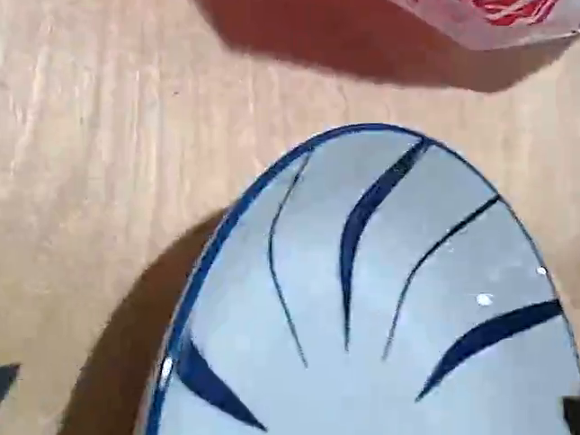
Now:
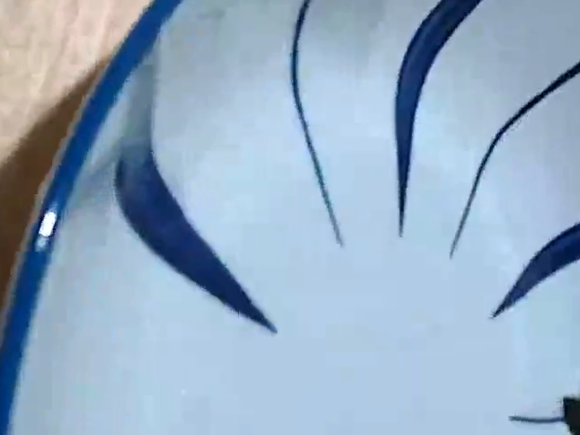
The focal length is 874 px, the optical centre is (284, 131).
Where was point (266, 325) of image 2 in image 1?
[260, 427]
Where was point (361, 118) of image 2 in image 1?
[316, 279]
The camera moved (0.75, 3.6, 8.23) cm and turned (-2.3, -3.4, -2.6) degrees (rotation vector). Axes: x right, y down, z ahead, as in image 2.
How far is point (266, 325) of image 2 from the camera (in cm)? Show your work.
Same point in image 1: (260, 427)
Lens distortion: small
With the camera's turn undone = (260, 427) rotated by (2.3, 3.4, 2.6) degrees = (299, 388)
Shift in y = 388 - 325 = 63 px
Pixels from centre = 388 - 131 = 257 px
Depth = (focal length × move down - pixels from centre × move ahead) / shift = (874 × 3.6 - 257 × 8.23) / 63 = (3146.4 - 2115.11) / 63 = 1031.29 / 63 = 16.4 cm
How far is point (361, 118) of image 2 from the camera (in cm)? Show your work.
Same point in image 1: (316, 279)
Lens distortion: small
With the camera's turn undone = (316, 279) rotated by (2.3, 3.4, 2.6) degrees = (362, 246)
Shift in y = 246 - 118 = 128 px
Pixels from centre = 246 - 131 = 115 px
Depth = (focal length × move down - pixels from centre × move ahead) / shift = (874 × 3.6 - 115 × 8.23) / 128 = (3146.4 - 946.45) / 128 = 2199.95 / 128 = 17.2 cm
